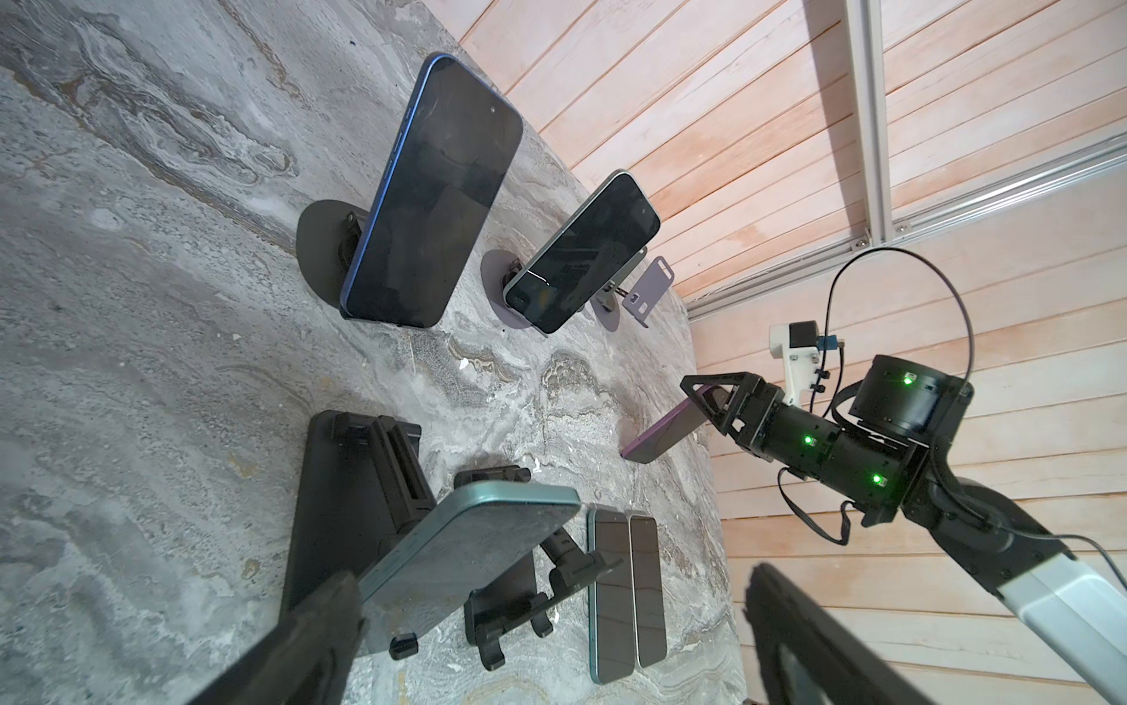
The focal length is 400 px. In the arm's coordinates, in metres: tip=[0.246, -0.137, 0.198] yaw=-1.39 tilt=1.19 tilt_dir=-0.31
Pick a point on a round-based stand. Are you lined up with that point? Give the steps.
Round-based stand: at (330, 224)
Spot straight below the gripper: (273, 585)
Gap right in the picture ≈ -0.029 m, ignoring height (the point only appears right of the landing spot because of the viewpoint)
Gap up in the picture ≈ 0.205 m
Picture right, in the arm's axes = (cos(yaw), sin(yaw)) = (cos(-1.39), sin(-1.39)) = (0.180, -0.984)
Picture up, in the arm's axes = (-sin(yaw), cos(yaw)) = (0.984, 0.180)
Move = gap right × picture right + gap up × picture up = -0.029 × (0.180, -0.984) + 0.205 × (0.984, 0.180) = (0.196, 0.065) m
New position = tip + move = (0.246, -0.137) + (0.196, 0.065) = (0.442, -0.072) m
Length of the move = √(0.196² + 0.065²) = 0.206 m
Lined up (within 0.02 m)? 0.206 ≥ 0.02, so no
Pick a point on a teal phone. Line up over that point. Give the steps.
Teal phone: at (495, 517)
Spot straight below the gripper: (273, 585)
Gap right in the picture ≈ 0.022 m
Gap up in the picture ≈ 0.020 m
Picture right, in the arm's axes = (cos(yaw), sin(yaw)) = (cos(-1.39), sin(-1.39)) = (0.180, -0.984)
Picture up, in the arm's axes = (-sin(yaw), cos(yaw)) = (0.984, 0.180)
Move = gap right × picture right + gap up × picture up = 0.022 × (0.180, -0.984) + 0.020 × (0.984, 0.180) = (0.024, -0.018) m
New position = tip + move = (0.246, -0.137) + (0.024, -0.018) = (0.270, -0.155) m
Length of the move = √(0.024² + (-0.018)²) = 0.030 m
Lined up before the move (within 0.02 m)? 0.030 ≥ 0.02, so no
